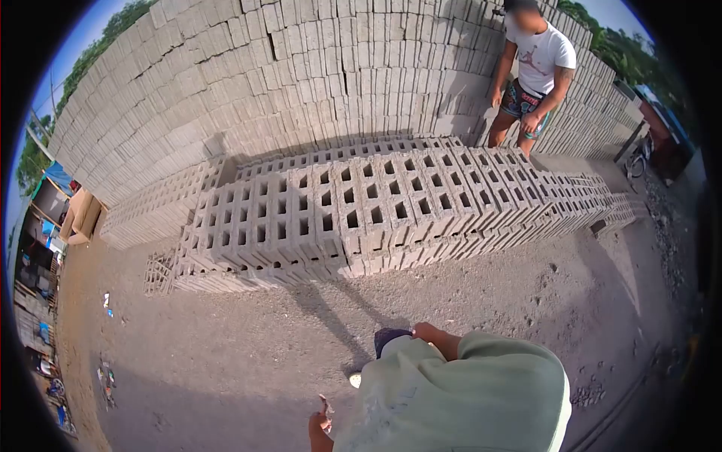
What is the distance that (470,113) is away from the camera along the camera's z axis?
1.521 metres

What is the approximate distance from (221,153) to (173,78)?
0.817 m

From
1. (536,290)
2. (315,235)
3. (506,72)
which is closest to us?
(315,235)

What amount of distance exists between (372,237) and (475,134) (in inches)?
62.08

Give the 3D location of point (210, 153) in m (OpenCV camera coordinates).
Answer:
(-1.248, -0.720, 1.548)

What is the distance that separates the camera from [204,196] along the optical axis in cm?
103.7

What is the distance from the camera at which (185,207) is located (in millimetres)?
1462

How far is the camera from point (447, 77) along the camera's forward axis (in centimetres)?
124.5

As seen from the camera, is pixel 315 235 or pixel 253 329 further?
pixel 253 329

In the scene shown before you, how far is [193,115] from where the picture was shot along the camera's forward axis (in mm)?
1191

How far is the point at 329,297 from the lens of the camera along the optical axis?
1437mm

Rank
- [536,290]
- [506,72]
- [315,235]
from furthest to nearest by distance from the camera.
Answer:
[536,290] > [506,72] > [315,235]

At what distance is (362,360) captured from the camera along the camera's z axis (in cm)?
126.0

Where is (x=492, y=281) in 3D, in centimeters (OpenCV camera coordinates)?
(91.8, 29.4, 138.7)

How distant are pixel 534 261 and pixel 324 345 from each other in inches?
65.04

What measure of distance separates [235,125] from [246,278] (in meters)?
1.165

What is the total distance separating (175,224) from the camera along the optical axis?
156.8 centimetres

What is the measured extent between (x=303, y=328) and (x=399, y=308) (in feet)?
2.034

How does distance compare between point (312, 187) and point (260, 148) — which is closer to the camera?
point (312, 187)

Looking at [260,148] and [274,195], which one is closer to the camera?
[274,195]

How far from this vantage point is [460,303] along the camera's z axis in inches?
53.33

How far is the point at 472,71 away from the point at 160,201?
8.771 feet

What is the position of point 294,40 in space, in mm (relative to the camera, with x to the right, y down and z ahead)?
(-382, -1151, 931)
